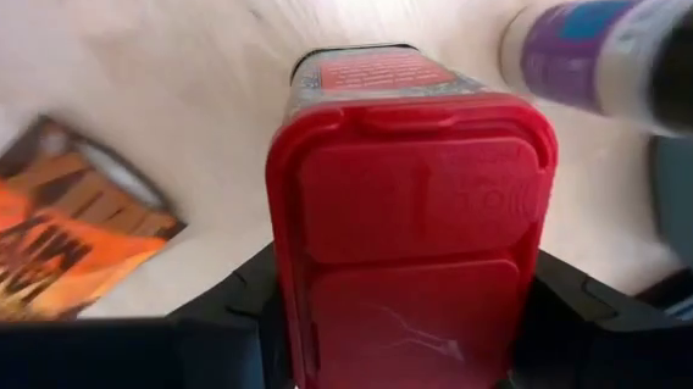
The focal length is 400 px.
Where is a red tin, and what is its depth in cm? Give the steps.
Position in the image: (410, 243)
Endpoints: (271, 217), (544, 217)
Size in the image = 544 - 271 = 273 px
Physical size ~ 4.6 cm
Depth = focal length * physical size / size in the image = 400 * 4.6 / 273 = 6.7 cm
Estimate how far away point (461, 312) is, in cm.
7.4
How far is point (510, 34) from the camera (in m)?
0.194
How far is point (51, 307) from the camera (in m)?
0.193
